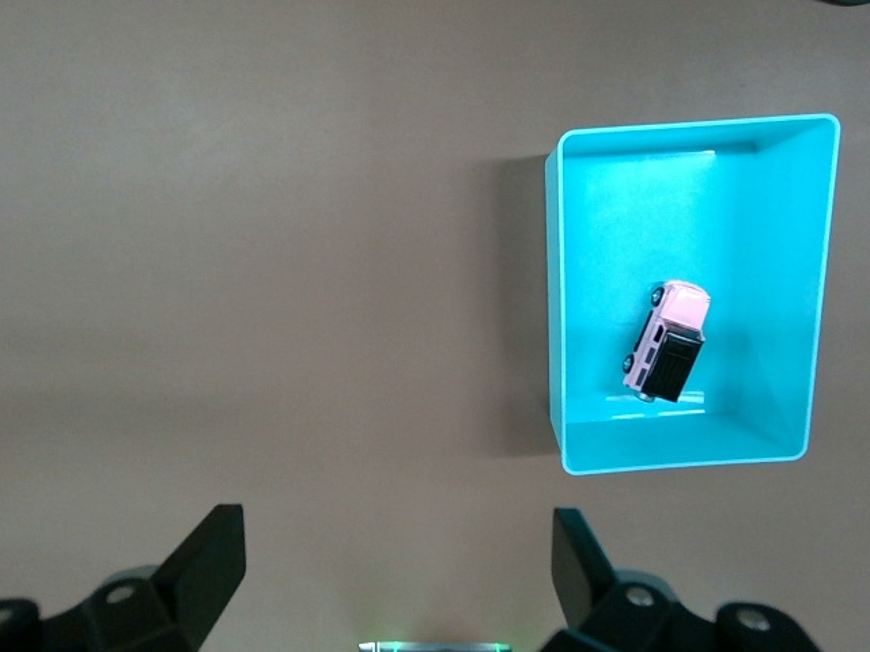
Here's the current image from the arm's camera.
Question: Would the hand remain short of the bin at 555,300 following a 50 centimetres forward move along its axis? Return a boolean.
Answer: False

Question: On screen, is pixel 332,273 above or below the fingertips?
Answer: Above

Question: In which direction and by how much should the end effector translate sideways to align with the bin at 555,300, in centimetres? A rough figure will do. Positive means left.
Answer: -13

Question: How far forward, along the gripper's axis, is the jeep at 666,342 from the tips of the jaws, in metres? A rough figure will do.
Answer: 0.37

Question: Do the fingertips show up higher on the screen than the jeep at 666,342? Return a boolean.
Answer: False

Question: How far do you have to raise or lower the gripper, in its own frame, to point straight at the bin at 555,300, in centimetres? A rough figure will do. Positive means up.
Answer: 4

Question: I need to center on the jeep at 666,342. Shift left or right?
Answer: right

